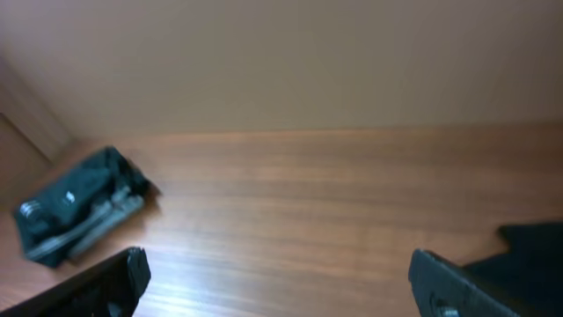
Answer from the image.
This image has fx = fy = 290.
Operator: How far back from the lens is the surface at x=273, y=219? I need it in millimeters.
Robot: 580
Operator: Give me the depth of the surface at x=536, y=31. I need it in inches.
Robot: 19.1
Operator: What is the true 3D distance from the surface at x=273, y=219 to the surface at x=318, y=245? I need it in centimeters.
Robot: 10.8
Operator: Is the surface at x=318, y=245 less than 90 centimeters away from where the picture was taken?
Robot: yep
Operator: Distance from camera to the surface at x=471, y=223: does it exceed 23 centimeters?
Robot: yep
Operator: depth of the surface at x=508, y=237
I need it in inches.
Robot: 17.7
